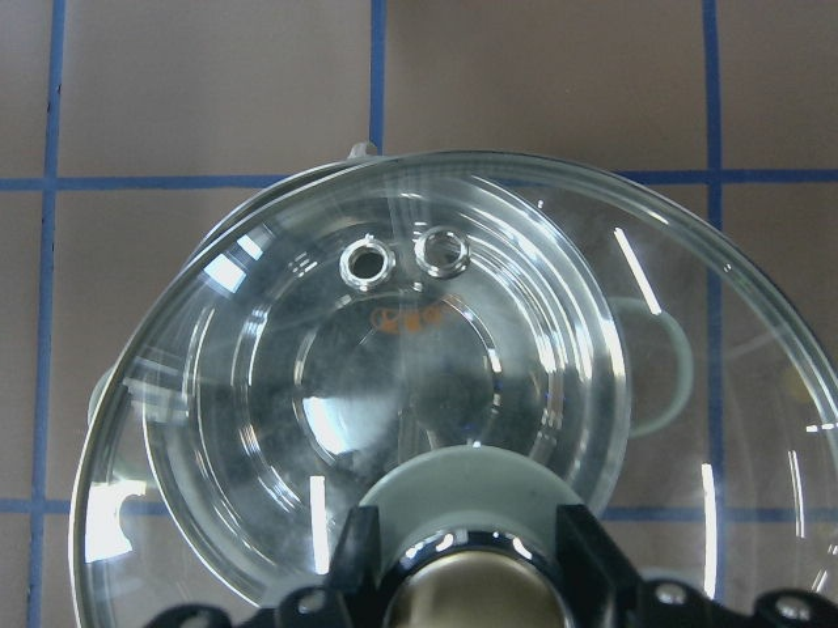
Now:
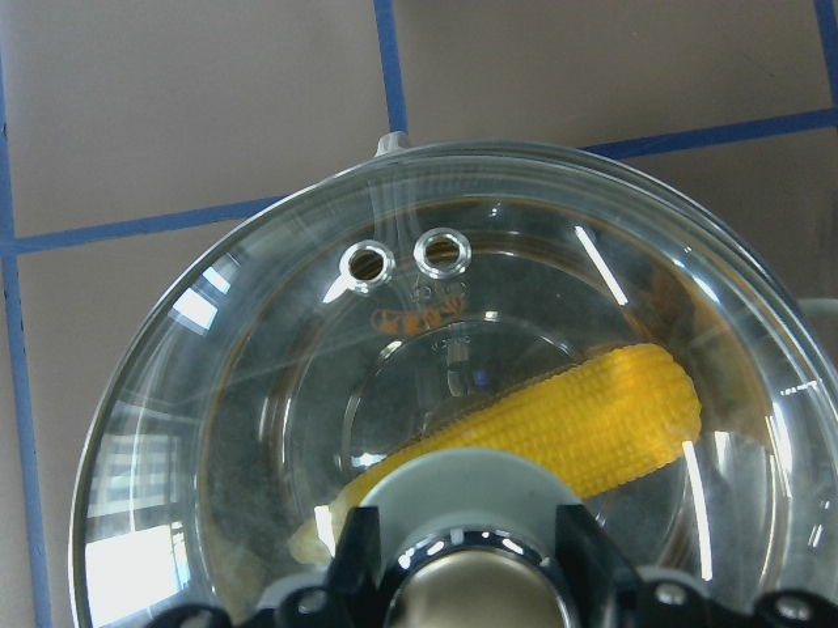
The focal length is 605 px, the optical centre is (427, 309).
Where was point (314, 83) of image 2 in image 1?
[315, 90]
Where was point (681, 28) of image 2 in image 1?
[603, 92]
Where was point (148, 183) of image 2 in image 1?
[171, 149]
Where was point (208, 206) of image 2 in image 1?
[218, 174]
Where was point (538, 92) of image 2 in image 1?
[488, 125]
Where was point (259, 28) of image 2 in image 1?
[278, 40]
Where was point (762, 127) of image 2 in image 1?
[652, 177]
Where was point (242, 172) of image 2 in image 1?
[248, 152]
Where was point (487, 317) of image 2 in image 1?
[417, 288]
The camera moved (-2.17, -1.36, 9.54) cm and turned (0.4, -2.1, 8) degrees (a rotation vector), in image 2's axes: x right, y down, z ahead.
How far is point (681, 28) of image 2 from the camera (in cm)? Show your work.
Same point in image 1: (603, 92)
Lens distortion: small
Corrected for the turn = (603, 92) rotated by (-0.4, 2.1, -8) degrees = (595, 70)
Shift in x = 595 - 681 = -86 px
Pixels from centre = 595 - 427 = 168 px
Depth = (focal length * move right - pixels from centre * move ahead) / shift = (605 * (-2.17) - 168 * 9.54) / (-86) = (-1312.85 - 1602.72) / (-86) = -2915.57 / (-86) = 33.9 cm
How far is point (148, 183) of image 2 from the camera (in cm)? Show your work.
Same point in image 1: (171, 149)
Lens distortion: small
Corrected for the turn = (171, 149) rotated by (-0.4, 2.1, -8) degrees = (178, 191)
Shift in x = 178 - 148 = 30 px
Pixels from centre = 178 - 427 = -249 px
Depth = (focal length * move right - pixels from centre * move ahead) / shift = (605 * (-2.17) - (-249) * 9.54) / 30 = (-1312.85 - (-2375.46)) / 30 = 1062.61 / 30 = 35.4 cm
